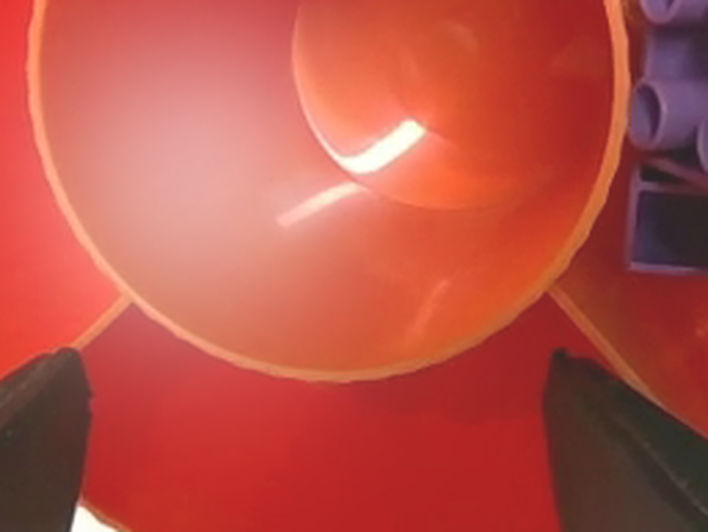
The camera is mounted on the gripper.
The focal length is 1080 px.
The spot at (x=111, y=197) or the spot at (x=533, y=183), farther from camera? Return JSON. {"result": "spot at (x=533, y=183)"}
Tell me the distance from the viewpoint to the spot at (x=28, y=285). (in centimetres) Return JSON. {"result_cm": 16.6}
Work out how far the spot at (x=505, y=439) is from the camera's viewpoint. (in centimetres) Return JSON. {"result_cm": 16.6}
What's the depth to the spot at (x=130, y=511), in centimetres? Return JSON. {"result_cm": 15.5}
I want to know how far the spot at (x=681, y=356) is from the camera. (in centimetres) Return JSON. {"result_cm": 15.9}
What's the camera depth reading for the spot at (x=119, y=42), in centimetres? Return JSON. {"result_cm": 13.2}
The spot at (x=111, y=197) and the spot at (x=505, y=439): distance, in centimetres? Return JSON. {"result_cm": 7.3}
